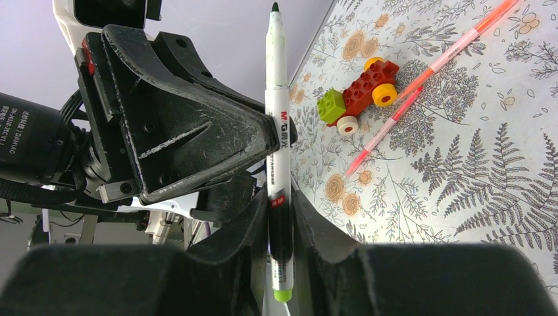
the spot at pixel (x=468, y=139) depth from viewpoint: 0.254 meters.
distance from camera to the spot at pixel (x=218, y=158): 0.132 meters.
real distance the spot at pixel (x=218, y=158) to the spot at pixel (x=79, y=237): 0.838 meters.
